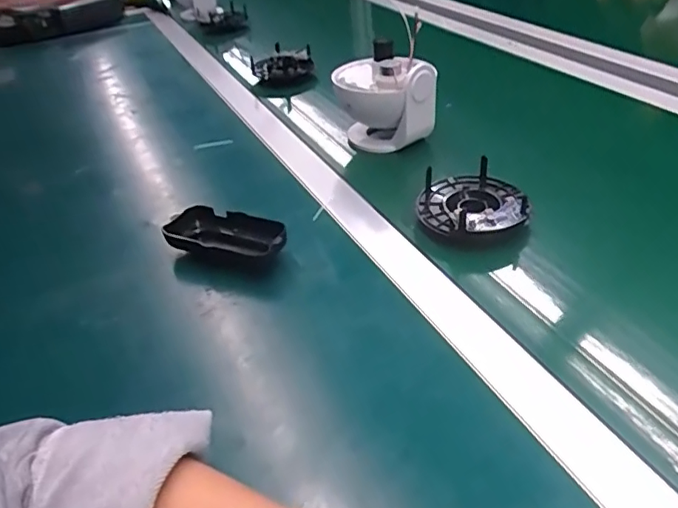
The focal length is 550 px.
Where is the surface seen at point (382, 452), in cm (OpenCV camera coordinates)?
(2.7, 12.1, 33.7)

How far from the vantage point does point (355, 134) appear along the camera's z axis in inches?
26.67

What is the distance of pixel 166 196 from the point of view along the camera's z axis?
1.938 feet

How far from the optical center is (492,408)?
34.1 cm

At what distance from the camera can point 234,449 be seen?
337mm

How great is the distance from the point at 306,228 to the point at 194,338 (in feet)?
0.53

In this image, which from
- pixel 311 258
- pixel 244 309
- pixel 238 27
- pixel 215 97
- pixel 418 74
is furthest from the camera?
pixel 238 27

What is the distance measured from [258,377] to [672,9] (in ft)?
4.65

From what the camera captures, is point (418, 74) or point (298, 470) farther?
point (418, 74)

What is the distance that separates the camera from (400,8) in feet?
2.09

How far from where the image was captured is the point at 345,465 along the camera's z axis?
333mm

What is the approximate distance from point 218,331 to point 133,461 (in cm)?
17.8

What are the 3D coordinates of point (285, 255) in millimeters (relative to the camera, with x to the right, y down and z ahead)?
(-47, 1, 486)

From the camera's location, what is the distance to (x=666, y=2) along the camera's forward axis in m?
1.29

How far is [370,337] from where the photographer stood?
1.314 feet

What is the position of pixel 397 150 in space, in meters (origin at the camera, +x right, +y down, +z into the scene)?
(0.067, -0.118, 0.633)

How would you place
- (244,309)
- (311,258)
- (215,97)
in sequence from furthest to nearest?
(215,97) > (311,258) > (244,309)

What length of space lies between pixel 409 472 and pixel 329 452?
0.05 metres

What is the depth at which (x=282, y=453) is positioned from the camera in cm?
33.8

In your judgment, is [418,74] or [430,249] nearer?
[430,249]

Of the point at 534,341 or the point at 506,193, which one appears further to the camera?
the point at 506,193

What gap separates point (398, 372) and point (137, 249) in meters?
0.26

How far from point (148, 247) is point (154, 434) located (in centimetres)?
26.9
